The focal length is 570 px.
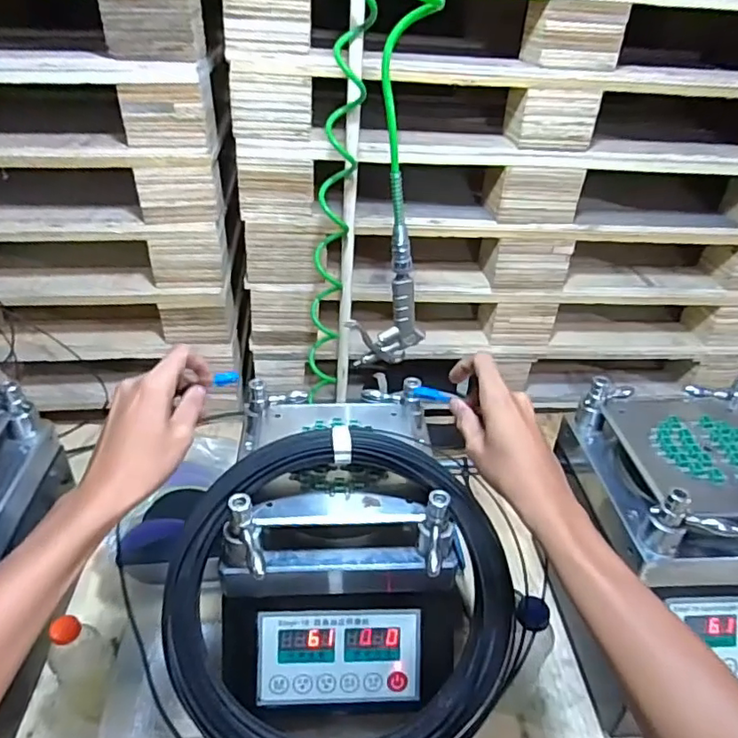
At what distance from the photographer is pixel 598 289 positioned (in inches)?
43.07

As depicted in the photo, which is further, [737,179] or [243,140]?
[737,179]

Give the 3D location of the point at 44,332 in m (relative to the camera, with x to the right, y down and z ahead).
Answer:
(-0.610, -0.068, 1.055)

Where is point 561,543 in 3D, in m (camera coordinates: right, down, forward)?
(0.139, 0.126, 0.411)

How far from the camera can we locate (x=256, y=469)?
0.518 meters

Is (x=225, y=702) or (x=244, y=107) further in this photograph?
(x=244, y=107)

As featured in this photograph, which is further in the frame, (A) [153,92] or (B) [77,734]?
(A) [153,92]

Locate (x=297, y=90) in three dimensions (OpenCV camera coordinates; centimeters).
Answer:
(-11.2, -43.2, 87.5)

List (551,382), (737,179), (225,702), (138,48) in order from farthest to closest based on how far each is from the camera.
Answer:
(551,382) → (737,179) → (138,48) → (225,702)

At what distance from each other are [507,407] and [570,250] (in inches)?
26.25

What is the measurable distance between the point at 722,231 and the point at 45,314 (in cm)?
132.0

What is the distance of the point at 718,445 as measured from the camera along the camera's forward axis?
61.0cm

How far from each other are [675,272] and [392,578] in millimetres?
944

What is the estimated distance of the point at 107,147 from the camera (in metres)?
0.900

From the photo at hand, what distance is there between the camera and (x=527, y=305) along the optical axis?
1.090 meters

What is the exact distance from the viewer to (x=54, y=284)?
102.8cm

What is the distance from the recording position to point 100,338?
1085 millimetres

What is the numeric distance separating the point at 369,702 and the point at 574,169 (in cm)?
85.9

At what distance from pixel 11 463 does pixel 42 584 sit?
319 millimetres

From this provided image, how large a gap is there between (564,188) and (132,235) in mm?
750

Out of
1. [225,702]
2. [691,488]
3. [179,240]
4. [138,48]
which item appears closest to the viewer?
[225,702]

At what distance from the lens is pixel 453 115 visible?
123.5 cm

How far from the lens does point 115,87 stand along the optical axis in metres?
0.850
